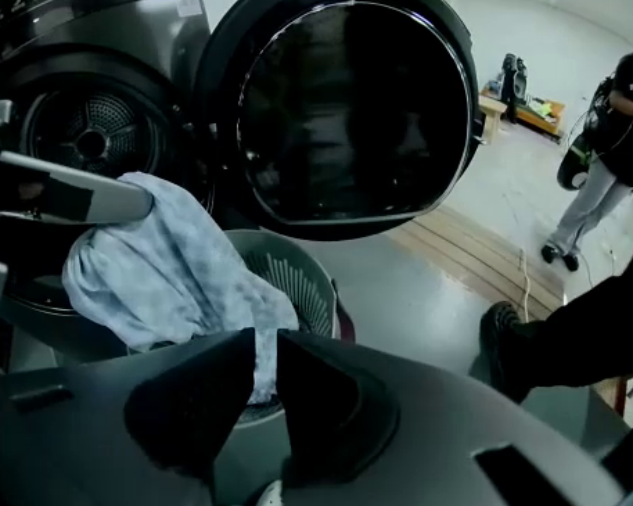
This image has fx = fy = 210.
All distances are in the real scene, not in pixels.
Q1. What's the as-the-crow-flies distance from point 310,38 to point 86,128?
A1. 71.9 cm.

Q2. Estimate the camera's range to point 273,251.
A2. 41.9 cm.

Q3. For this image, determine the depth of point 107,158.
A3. 43.0 cm.

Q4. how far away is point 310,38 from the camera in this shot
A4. 16.5 cm.

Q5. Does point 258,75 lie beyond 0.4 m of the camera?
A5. No.

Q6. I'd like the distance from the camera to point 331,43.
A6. 17.4 cm.

